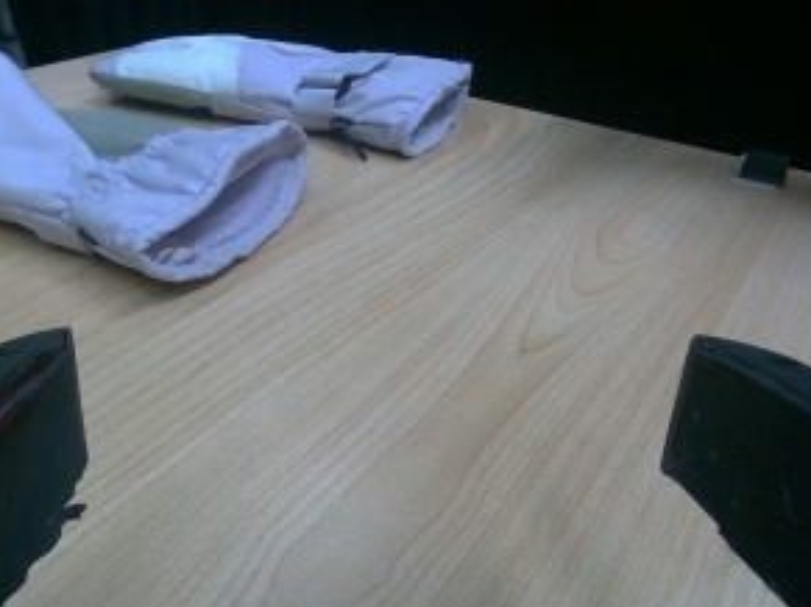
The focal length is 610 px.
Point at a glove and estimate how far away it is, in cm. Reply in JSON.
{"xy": [385, 98], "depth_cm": 33.3}
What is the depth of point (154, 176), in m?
0.233
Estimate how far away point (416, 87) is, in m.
0.337
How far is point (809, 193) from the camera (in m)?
0.300
